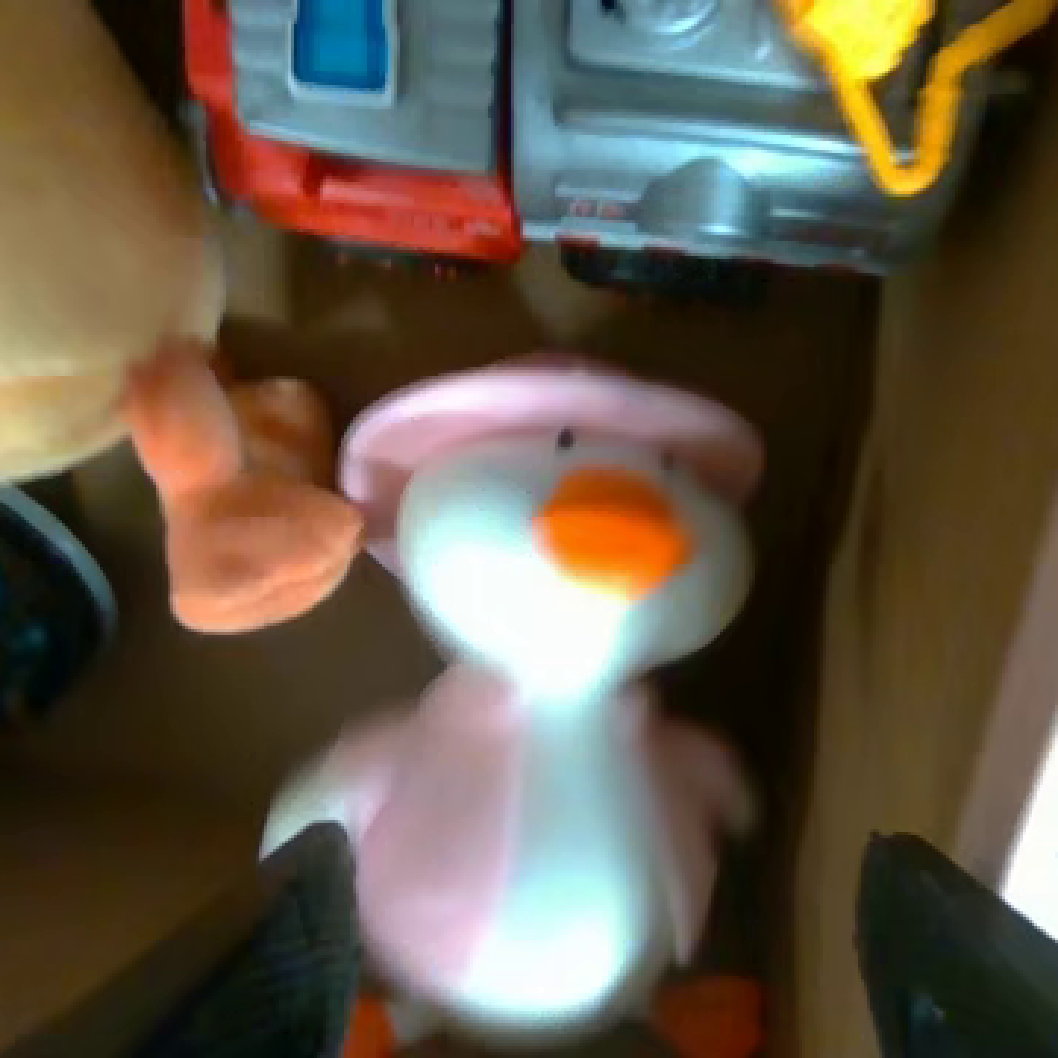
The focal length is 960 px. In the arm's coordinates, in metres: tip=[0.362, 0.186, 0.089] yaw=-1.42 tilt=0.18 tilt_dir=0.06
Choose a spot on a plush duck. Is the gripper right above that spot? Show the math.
Plush duck: at (545, 474)
Spot straight below the gripper: (612, 694)
Gap right in the picture: about -0.009 m
Gap up in the picture: about 0.032 m
Picture right, in the arm's axes = (cos(yaw), sin(yaw)) = (cos(-1.42), sin(-1.42)) = (0.150, -0.989)
Picture up, in the arm's axes = (-sin(yaw), cos(yaw)) = (0.989, 0.150)
Move = gap right * picture right + gap up * picture up = -0.009 * (0.150, -0.989) + 0.032 * (0.989, 0.150) = (0.030, 0.014) m
New position = tip + move = (0.362, 0.186) + (0.030, 0.014) = (0.392, 0.200) m
Distance to move = sqrt(0.030^2 + 0.014^2) = 0.033 m
Lined up (within 0.02 m)? 0.033 >= 0.02, so no
